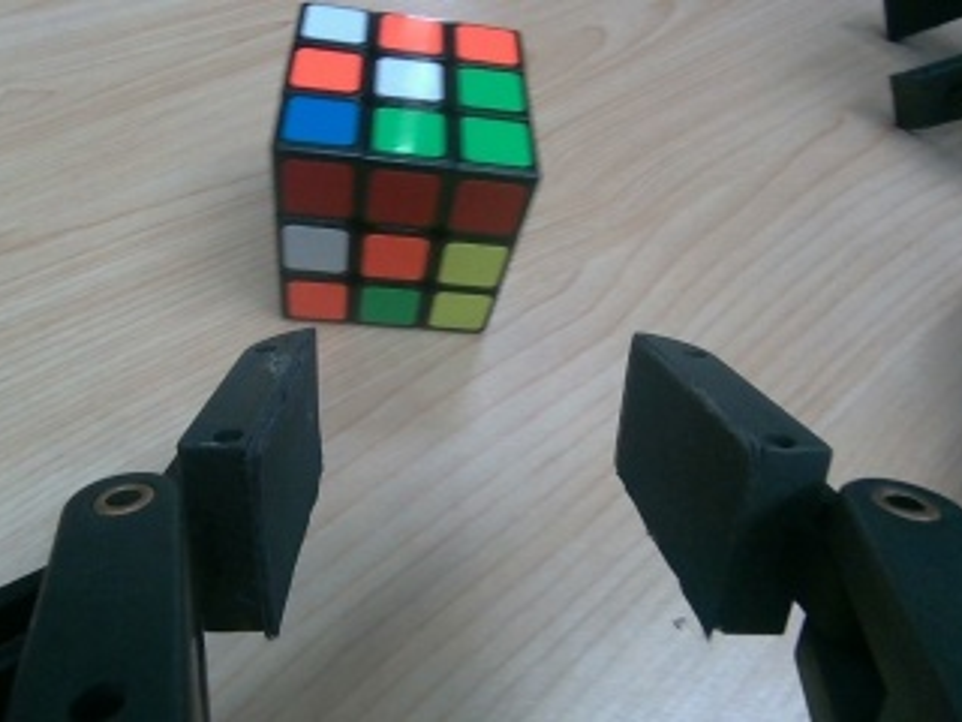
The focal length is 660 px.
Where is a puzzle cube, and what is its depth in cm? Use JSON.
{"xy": [404, 166], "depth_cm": 13.3}
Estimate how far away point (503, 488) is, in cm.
15.7
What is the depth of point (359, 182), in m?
0.14
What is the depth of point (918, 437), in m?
0.18
